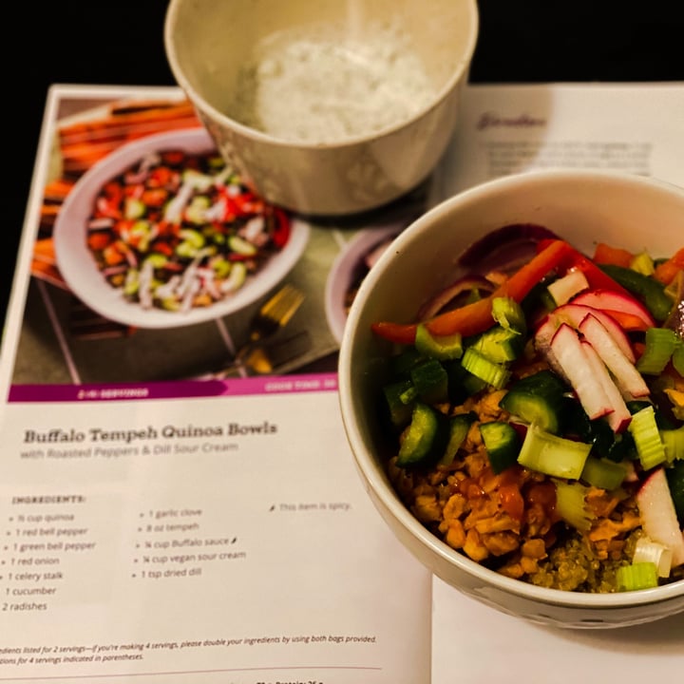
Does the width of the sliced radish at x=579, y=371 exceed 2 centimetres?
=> no
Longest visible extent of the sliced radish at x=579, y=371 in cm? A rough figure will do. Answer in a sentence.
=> It's 4 centimetres long.
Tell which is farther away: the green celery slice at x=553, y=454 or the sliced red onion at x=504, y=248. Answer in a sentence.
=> That's the sliced red onion.
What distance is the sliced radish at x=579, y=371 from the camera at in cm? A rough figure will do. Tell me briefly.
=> 43 centimetres.
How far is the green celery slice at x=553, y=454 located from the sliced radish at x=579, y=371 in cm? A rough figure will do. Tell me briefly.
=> Straight line: 3 centimetres.
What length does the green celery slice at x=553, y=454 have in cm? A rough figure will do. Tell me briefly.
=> 2 centimetres end to end.
